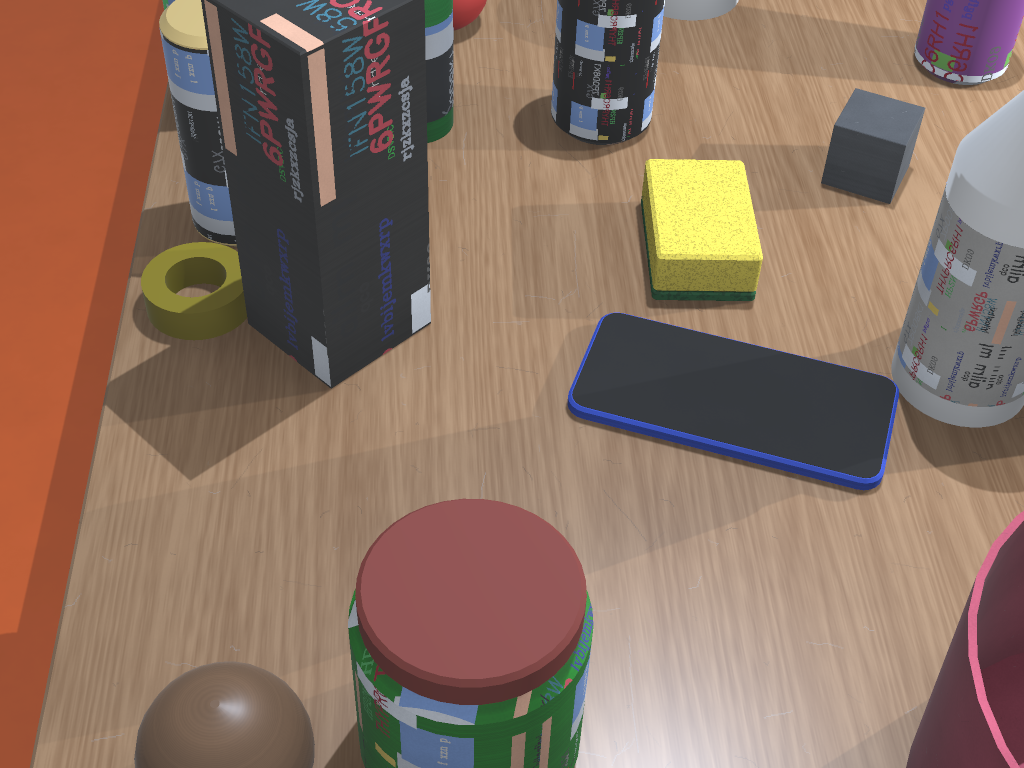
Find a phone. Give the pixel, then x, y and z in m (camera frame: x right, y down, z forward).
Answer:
(737,400), at (0.112, 0.008, 0.708)

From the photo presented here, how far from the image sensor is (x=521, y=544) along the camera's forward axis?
0.519 metres

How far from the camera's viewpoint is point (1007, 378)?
2.254 feet

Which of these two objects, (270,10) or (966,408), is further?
(966,408)

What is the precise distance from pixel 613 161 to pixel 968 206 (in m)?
0.270

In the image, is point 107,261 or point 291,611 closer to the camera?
point 291,611

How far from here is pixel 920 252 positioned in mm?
805

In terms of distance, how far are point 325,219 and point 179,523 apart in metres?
0.155

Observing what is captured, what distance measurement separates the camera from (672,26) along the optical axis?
0.965 metres

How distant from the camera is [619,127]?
853mm

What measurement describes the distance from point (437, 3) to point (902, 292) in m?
0.305

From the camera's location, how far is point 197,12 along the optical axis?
0.712 m

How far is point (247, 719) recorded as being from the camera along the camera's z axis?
1.681 ft

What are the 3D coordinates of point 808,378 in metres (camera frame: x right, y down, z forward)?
(0.150, -0.003, 0.720)

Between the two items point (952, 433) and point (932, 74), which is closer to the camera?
point (952, 433)

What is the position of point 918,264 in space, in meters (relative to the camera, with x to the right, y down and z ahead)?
(0.228, -0.067, 0.798)

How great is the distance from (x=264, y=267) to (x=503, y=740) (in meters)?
0.297

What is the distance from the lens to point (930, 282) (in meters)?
0.677
